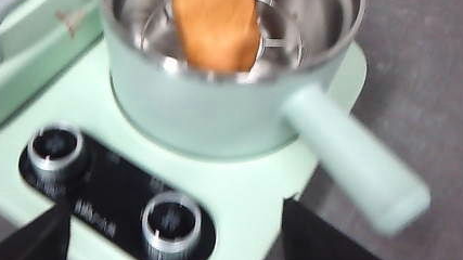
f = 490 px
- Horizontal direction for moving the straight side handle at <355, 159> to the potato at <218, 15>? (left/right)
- Left.
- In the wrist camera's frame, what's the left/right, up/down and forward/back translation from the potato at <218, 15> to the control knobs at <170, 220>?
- 27 millimeters left, 115 millimeters down, 11 millimeters back.
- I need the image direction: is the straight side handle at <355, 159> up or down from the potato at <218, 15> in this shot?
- Down.
